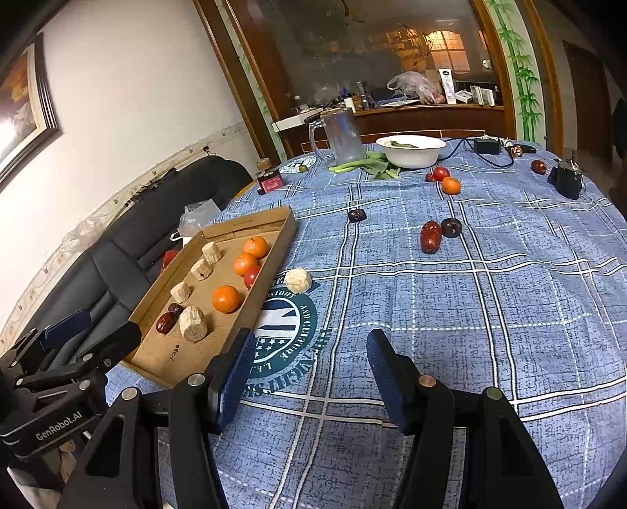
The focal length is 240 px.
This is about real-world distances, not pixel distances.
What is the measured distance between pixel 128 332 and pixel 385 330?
198mm

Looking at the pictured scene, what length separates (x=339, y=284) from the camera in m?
0.262

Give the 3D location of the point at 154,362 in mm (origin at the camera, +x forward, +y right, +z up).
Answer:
(248, -200, -119)

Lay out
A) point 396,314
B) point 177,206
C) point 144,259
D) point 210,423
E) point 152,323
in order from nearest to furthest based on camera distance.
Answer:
1. point 210,423
2. point 396,314
3. point 152,323
4. point 144,259
5. point 177,206

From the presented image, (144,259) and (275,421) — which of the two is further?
(144,259)

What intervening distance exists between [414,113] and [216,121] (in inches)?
52.35

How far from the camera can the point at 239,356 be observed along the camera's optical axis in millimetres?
92

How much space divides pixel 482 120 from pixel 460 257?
35.22 inches

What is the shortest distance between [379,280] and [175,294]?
282 millimetres

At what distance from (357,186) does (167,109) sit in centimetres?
148.9

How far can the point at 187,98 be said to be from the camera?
116.0 centimetres

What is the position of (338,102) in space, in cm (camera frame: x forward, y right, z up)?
(108.8, 15.9, 92.3)

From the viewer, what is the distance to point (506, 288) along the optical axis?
0.177 m

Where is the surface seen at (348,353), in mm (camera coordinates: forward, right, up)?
(191, 33, -70)

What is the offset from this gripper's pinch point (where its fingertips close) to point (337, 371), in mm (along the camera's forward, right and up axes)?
(53, 22, -46)

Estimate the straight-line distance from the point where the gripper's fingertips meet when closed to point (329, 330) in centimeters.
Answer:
9.4

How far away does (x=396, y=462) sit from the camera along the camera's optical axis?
0.112m

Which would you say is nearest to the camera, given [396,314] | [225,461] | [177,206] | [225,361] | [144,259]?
[225,361]

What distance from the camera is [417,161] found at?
40.9 cm

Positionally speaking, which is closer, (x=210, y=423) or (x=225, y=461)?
(x=210, y=423)

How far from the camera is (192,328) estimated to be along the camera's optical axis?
0.241m

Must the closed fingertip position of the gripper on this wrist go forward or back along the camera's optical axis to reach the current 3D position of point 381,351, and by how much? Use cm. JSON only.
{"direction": "back", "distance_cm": 3.3}

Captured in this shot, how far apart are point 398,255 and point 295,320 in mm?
138

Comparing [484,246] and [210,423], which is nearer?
[210,423]

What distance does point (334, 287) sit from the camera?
26.0 cm

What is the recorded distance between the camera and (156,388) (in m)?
0.215

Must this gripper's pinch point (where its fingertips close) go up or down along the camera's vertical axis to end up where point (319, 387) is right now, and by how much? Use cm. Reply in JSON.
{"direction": "down", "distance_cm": 5.8}
